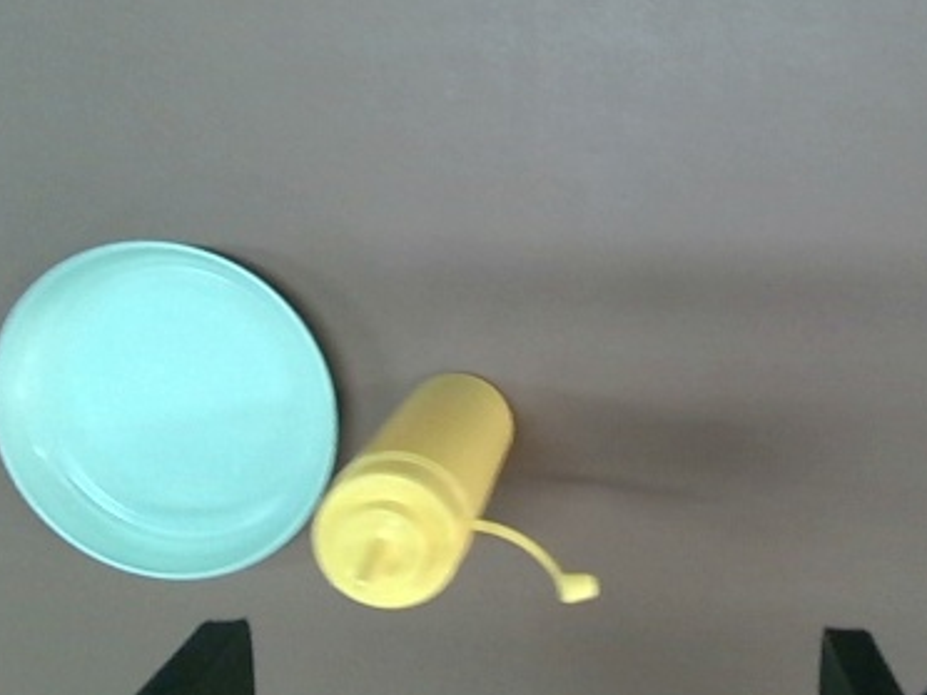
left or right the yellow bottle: left
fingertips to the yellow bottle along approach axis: 22.7 centimetres
